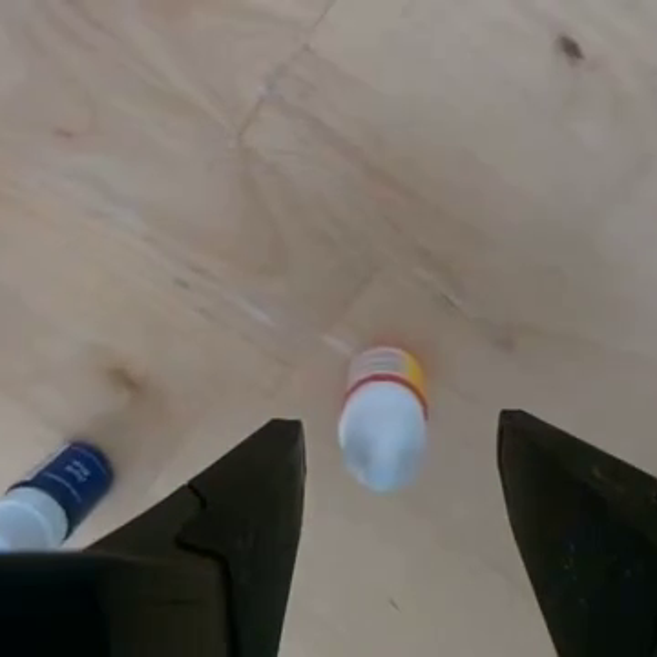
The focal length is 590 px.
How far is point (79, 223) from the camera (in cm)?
14.6
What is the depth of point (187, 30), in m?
0.132
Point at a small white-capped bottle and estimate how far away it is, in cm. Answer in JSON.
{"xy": [33, 519], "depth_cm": 13.5}
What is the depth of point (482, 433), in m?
0.155
